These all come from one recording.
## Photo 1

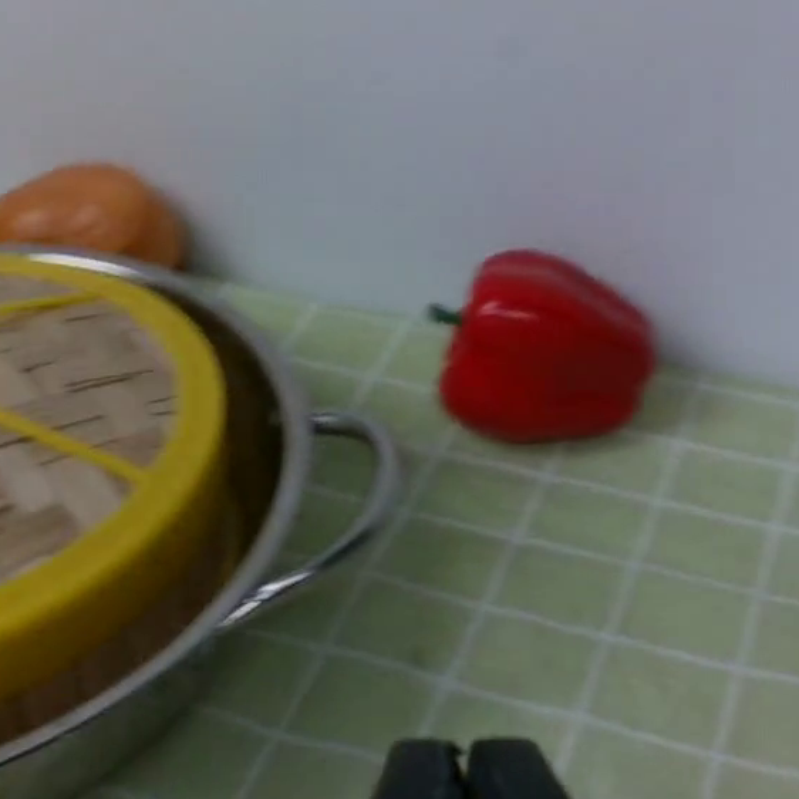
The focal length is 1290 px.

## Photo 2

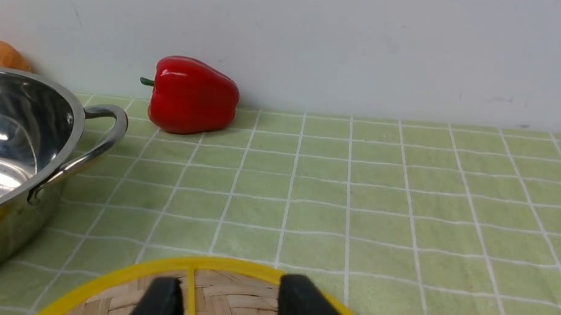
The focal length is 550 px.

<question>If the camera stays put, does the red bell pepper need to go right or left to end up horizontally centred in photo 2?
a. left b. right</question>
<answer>b</answer>
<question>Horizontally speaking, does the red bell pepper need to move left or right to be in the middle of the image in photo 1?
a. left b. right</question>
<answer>a</answer>
